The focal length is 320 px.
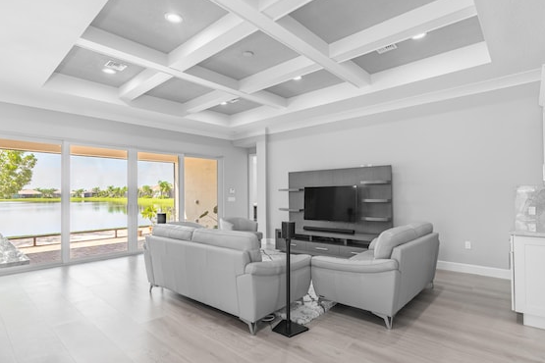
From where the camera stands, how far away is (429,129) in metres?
5.10

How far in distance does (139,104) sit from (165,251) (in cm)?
325

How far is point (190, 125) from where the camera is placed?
7.03 meters

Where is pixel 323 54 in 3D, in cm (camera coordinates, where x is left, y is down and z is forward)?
(-61, -150, 376)

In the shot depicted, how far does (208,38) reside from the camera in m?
3.52

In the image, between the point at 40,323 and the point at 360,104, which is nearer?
the point at 40,323

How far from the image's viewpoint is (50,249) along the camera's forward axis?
18.3ft

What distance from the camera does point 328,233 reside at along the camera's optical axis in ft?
19.9

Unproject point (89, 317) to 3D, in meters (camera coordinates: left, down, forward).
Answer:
(1.84, 1.38, 3.21)

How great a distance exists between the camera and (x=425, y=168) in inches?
202

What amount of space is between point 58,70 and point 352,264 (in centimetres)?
488

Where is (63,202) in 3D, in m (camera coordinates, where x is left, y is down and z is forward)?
(3.69, 0.38, 5.69)

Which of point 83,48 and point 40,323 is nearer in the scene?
point 40,323

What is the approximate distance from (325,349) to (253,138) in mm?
5906

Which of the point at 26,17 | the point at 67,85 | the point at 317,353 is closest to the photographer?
the point at 317,353

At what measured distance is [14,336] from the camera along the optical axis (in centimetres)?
284

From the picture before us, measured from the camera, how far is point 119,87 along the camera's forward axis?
5440 mm

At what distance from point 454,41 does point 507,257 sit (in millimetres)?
3038

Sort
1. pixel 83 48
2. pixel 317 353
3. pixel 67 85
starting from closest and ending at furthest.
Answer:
1. pixel 317 353
2. pixel 83 48
3. pixel 67 85

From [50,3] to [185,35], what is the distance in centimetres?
132

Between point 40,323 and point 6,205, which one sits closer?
point 40,323

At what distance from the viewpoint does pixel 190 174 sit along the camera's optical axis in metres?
7.59

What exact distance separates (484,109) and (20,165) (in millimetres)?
7369
